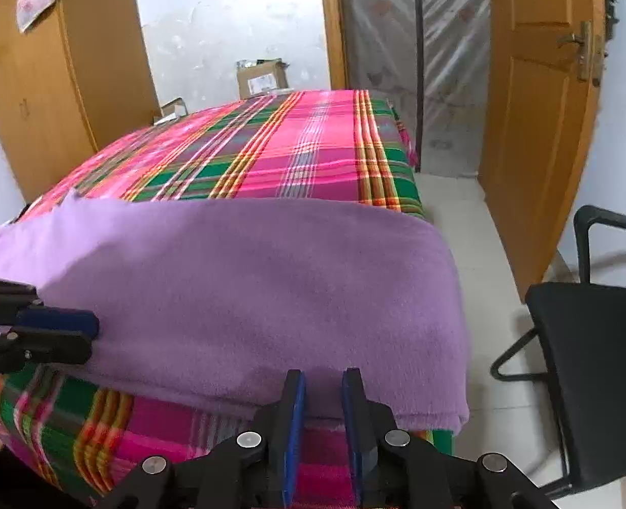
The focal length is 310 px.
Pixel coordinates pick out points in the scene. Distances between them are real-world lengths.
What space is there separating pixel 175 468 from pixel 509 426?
92.8cm

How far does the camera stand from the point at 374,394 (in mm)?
115

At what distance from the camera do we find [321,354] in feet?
0.43

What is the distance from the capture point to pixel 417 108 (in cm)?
159.5

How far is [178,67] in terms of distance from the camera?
53.08 inches

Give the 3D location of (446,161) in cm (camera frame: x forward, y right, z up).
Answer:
(176.4, 80.7, 59.6)

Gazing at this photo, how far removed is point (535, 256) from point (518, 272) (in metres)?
0.15

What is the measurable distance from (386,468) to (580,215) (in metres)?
0.70

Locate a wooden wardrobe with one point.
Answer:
(49, 70)

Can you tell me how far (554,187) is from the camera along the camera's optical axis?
0.79 m

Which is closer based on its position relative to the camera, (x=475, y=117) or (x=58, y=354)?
(x=58, y=354)

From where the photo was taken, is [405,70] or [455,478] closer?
[455,478]

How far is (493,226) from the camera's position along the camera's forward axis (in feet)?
4.52

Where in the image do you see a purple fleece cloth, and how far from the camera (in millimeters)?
[247,294], 159 millimeters

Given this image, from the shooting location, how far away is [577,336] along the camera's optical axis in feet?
1.40

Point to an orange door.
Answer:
(542, 80)

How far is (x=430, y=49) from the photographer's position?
1.37 m

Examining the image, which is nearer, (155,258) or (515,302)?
(155,258)

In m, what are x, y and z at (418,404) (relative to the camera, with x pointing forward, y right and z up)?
(0.110, 0.042, -0.059)

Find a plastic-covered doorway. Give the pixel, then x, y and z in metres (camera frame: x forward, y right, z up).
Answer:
(415, 39), at (1.347, 0.522, 1.184)

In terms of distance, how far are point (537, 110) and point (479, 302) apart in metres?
0.77
